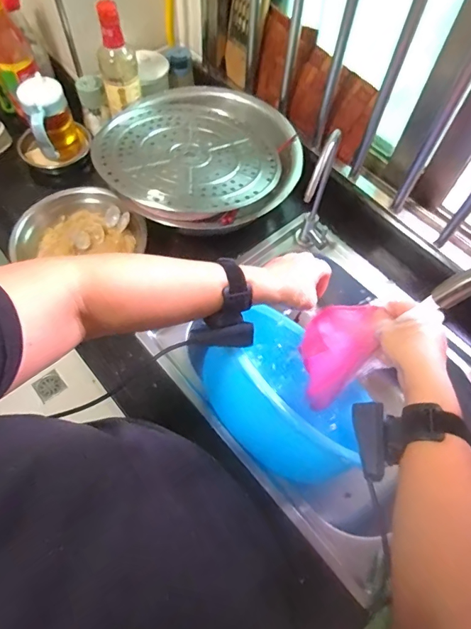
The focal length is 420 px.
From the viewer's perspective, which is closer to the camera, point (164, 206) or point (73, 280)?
point (73, 280)

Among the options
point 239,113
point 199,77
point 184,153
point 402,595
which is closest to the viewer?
point 402,595

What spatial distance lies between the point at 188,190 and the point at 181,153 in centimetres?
10.2

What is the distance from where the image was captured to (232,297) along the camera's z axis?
44.6 centimetres

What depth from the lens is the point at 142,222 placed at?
71.7cm

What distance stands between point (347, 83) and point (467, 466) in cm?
65.5

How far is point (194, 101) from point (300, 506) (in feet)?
2.393

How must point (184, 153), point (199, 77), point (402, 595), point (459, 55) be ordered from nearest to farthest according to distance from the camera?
point (402, 595), point (459, 55), point (184, 153), point (199, 77)

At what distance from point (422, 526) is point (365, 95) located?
66.4 cm

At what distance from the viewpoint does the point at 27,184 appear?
0.841m

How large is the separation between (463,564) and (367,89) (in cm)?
69.5

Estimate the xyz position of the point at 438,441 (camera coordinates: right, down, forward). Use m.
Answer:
(0.171, 0.107, 0.350)

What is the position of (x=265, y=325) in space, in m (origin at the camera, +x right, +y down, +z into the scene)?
(0.057, 0.021, 0.788)

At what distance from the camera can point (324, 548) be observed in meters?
0.524

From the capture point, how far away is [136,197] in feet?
2.037

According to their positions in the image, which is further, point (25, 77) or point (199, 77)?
point (199, 77)

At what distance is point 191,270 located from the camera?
1.388 feet

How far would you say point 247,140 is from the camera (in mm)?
754

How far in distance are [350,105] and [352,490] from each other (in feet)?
2.216

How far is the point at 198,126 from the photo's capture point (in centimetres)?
76.3

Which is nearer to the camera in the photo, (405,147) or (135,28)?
(405,147)

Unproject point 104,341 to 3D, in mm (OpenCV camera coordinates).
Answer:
(-202, 41, 644)

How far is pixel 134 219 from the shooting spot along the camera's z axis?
0.711 m
